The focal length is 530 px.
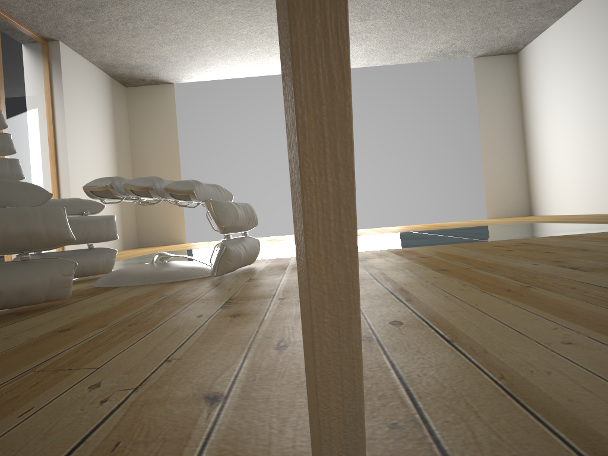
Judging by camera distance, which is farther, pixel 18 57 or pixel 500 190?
pixel 500 190

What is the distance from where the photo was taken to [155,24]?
5.71 metres

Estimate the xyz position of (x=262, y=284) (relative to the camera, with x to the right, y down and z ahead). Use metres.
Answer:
(-0.13, 0.23, 1.69)

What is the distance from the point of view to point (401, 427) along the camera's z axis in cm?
48

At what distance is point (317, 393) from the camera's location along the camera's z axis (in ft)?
0.97

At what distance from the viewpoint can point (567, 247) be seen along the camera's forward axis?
212 centimetres

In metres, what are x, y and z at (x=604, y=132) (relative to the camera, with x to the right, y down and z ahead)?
(3.29, -0.88, 5.77)

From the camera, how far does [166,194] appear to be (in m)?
2.01

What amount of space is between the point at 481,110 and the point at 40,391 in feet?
26.4

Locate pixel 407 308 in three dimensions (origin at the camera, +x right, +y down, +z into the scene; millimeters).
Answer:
(210, 195, 1065)

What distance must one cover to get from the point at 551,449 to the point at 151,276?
1813 mm

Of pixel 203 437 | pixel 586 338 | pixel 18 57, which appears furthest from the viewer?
pixel 18 57

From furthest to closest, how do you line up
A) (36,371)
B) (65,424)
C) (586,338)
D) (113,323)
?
(113,323) → (36,371) → (586,338) → (65,424)

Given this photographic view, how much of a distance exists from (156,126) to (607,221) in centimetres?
622

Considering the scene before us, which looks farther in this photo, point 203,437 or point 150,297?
point 150,297

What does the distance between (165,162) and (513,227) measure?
5383mm

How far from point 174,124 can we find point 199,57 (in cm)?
144

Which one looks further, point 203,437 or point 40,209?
point 40,209

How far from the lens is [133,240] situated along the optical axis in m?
7.82

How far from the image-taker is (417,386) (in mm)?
582

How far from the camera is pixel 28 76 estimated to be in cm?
550

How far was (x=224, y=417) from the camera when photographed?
0.54m

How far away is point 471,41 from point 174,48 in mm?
3956
